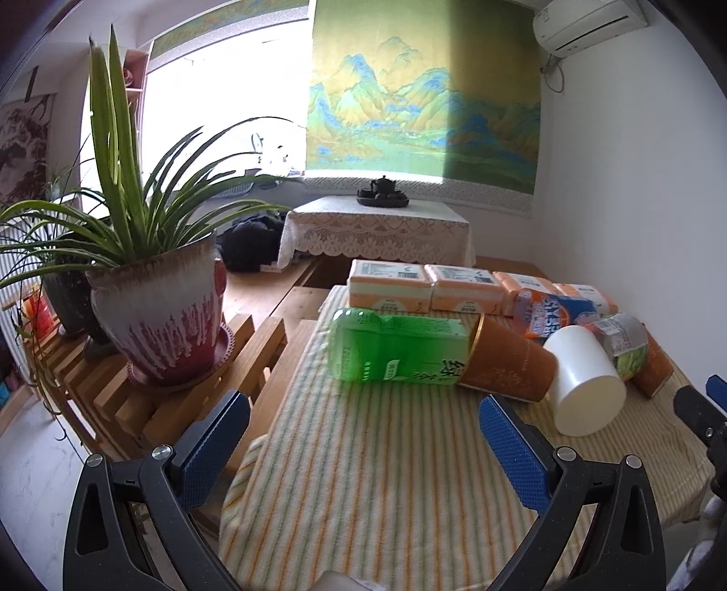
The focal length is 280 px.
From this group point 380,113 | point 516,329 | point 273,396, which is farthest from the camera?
point 380,113

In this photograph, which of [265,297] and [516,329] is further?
[265,297]

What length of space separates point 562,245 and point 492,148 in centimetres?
71.1

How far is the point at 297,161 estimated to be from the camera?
157.8cm

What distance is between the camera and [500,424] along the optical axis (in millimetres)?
88

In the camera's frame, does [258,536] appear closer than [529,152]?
Yes

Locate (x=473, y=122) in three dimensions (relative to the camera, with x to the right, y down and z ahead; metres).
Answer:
(0.643, -1.111, 1.297)

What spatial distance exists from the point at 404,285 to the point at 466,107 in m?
1.564

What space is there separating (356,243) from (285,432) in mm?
919

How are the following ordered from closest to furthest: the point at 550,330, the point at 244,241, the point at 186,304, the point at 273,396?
1. the point at 186,304
2. the point at 273,396
3. the point at 550,330
4. the point at 244,241

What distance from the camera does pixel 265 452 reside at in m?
0.182

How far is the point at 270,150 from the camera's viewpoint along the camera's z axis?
2051 millimetres

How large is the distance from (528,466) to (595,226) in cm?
148.3

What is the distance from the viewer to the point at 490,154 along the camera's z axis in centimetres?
138.2

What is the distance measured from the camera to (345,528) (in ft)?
0.443

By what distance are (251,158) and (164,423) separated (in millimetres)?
2491

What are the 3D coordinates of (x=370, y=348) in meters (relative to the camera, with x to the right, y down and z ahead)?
(0.004, 0.031, 0.226)

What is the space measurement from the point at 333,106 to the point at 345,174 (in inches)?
17.87

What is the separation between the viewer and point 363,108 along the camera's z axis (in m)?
1.337

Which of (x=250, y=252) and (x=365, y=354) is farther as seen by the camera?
(x=250, y=252)

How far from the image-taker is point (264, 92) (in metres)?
1.523

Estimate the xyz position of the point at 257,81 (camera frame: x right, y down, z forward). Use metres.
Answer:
(-0.826, -1.750, 1.492)

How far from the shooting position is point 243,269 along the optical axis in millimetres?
1294
